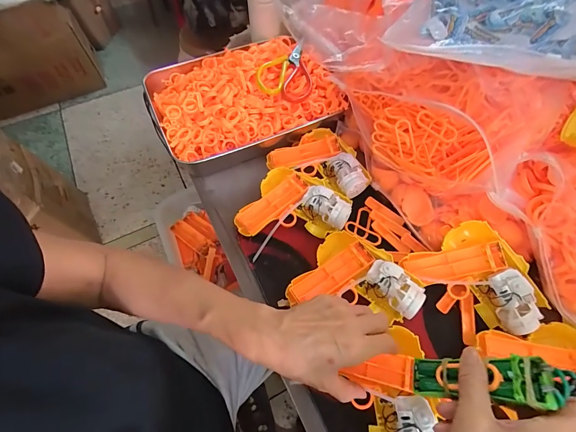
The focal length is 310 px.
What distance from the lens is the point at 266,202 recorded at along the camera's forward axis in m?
0.440

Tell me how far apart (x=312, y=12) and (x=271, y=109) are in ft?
0.460

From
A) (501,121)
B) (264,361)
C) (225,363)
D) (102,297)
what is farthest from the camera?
(225,363)

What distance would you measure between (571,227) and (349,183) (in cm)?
25.6

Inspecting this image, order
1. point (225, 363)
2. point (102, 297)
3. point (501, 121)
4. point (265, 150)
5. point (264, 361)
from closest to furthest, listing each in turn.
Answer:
1. point (264, 361)
2. point (102, 297)
3. point (501, 121)
4. point (225, 363)
5. point (265, 150)

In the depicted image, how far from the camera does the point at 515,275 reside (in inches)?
13.87

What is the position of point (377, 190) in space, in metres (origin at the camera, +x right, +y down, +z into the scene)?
(0.133, -0.039, 0.454)

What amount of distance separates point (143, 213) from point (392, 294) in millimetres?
1165

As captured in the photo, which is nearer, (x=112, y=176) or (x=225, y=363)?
(x=225, y=363)

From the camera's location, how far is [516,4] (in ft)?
1.144

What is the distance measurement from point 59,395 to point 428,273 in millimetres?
382

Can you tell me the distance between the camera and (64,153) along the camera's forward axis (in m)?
1.452

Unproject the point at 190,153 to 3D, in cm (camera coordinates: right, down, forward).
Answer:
(-14.6, -9.4, 46.0)

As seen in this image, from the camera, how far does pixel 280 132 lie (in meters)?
0.481

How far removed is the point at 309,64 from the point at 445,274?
1.268 feet

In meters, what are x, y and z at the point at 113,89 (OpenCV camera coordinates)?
(-0.940, -0.679, 1.643)

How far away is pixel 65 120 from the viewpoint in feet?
4.980

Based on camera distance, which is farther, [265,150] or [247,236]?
[265,150]

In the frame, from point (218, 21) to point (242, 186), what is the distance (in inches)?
29.69

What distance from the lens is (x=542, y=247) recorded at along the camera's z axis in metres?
0.361

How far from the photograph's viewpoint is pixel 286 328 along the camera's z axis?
0.935ft

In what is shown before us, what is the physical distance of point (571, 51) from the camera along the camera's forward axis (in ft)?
1.102

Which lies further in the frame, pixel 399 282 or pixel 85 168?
pixel 85 168
